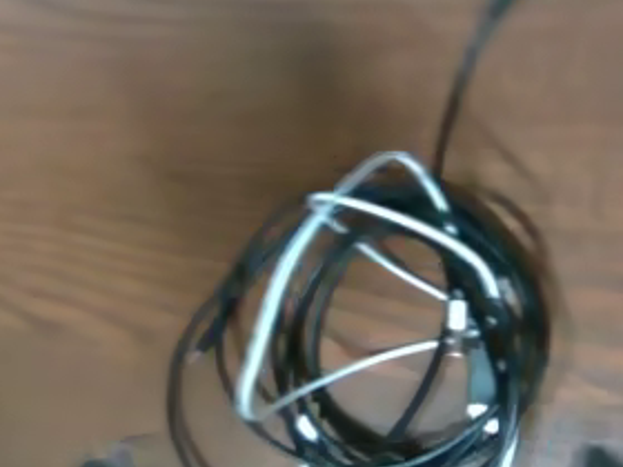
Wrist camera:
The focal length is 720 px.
Of the pair the spot at pixel (532, 287) and the spot at pixel (125, 201), the one farther out is the spot at pixel (125, 201).
A string stretched from the spot at pixel (475, 303) to the spot at pixel (532, 287) would measure 3 centimetres.
The spot at pixel (170, 285) is at a depth of 44 centimetres.
As far as I can tell, the spot at pixel (350, 230) is 38 centimetres from the camera.
